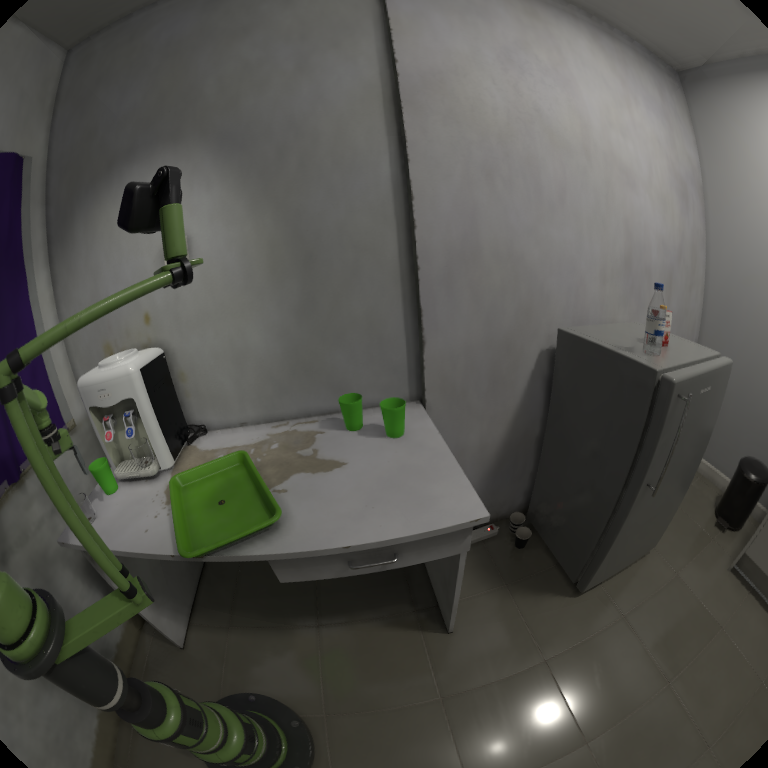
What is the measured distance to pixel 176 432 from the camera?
91.3cm

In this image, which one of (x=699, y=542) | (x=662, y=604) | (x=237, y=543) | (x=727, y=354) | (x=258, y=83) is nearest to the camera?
(x=237, y=543)

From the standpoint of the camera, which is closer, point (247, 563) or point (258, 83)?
point (258, 83)

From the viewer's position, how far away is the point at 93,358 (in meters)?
0.868

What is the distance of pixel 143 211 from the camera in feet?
0.925

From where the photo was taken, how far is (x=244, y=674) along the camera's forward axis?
2.481 ft

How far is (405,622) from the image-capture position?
1.004m

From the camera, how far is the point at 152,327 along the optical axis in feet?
2.913

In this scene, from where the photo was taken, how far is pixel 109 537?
538 millimetres

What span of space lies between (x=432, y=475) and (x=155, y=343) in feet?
3.328

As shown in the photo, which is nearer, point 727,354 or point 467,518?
point 467,518

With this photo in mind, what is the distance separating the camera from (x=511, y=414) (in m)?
1.206

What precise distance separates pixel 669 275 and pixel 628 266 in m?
0.406

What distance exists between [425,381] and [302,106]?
103.7 centimetres

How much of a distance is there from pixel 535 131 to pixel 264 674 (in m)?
2.251

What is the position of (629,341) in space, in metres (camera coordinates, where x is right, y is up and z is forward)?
(0.830, 0.144, 0.835)

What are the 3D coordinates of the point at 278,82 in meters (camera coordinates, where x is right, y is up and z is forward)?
(-0.345, 0.987, 0.654)

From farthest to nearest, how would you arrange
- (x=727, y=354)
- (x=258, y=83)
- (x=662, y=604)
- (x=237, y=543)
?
1. (x=727, y=354)
2. (x=662, y=604)
3. (x=258, y=83)
4. (x=237, y=543)

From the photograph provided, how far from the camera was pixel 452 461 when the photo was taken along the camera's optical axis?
805 millimetres

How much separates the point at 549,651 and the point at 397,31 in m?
2.282

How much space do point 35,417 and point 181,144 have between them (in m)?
0.927

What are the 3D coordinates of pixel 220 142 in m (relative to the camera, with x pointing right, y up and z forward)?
(-0.525, 0.775, 0.707)

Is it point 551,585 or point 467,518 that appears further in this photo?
point 551,585
